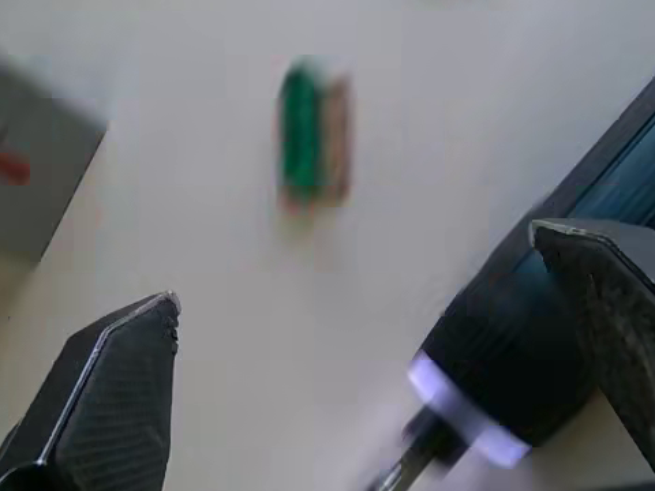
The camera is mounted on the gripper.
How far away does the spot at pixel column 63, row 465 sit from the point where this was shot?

60 mm

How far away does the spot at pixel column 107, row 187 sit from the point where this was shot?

266 mm

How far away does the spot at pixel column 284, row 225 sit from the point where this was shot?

218 mm

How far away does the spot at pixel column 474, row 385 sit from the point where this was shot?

143 mm

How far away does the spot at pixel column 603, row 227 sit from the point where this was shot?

87 mm

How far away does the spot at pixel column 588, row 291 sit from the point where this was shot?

87 mm

